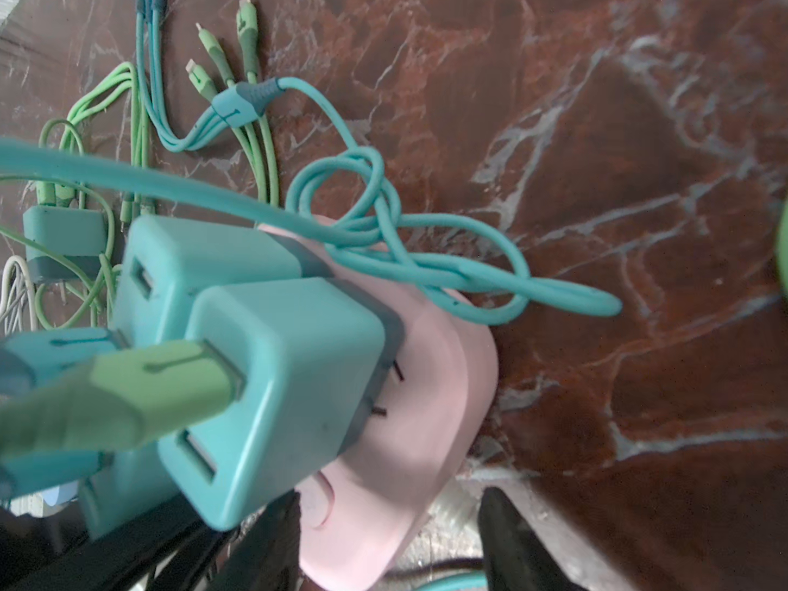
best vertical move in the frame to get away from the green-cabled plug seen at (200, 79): down
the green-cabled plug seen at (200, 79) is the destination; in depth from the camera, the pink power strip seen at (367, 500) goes farther
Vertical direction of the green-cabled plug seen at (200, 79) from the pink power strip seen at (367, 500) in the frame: up
